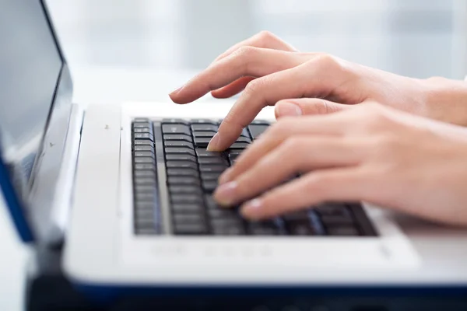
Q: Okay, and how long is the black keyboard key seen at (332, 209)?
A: 1.9 centimetres
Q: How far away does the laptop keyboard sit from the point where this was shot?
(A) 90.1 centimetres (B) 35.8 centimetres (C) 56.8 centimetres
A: C
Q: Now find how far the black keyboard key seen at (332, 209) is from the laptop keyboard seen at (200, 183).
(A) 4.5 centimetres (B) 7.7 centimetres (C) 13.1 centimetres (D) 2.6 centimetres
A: B
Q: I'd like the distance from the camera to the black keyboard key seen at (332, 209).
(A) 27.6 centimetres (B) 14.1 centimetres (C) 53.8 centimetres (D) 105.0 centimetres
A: C
